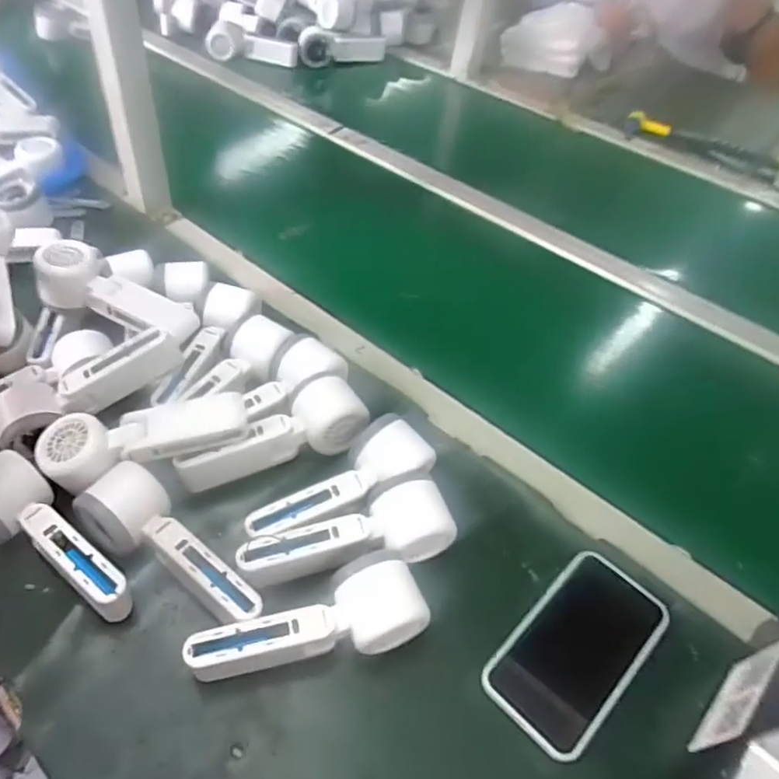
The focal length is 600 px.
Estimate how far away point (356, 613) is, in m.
0.40
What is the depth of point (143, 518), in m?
0.43
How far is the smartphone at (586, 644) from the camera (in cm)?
43.4
